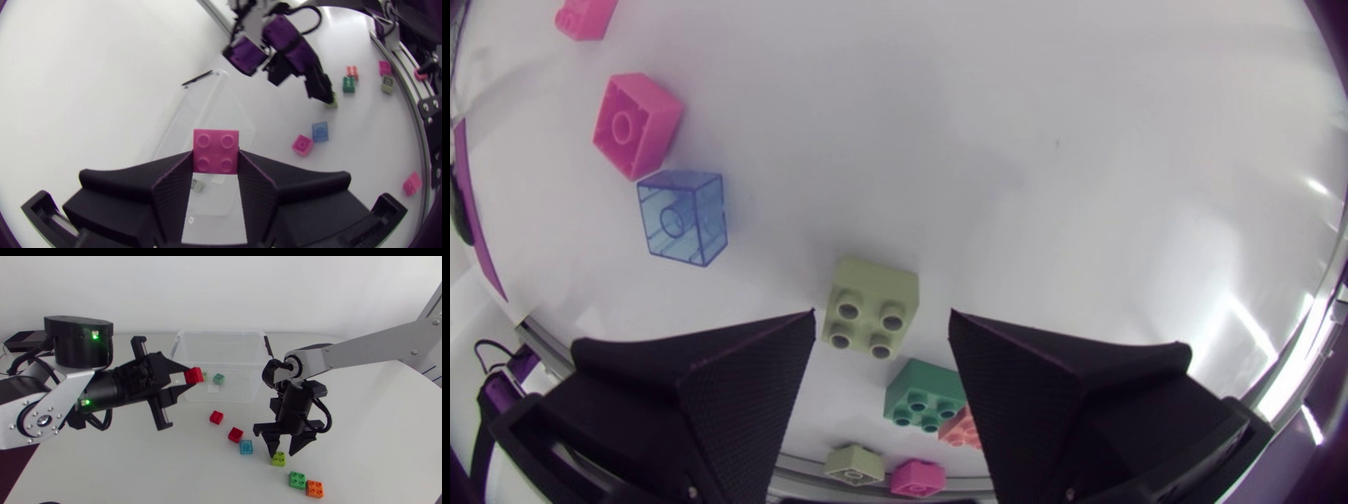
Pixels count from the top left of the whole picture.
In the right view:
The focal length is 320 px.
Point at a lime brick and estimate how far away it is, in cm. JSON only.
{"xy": [869, 308], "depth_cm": 11.1}
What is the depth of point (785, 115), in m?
0.102
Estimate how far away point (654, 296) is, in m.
0.149
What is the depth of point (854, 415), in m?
0.177
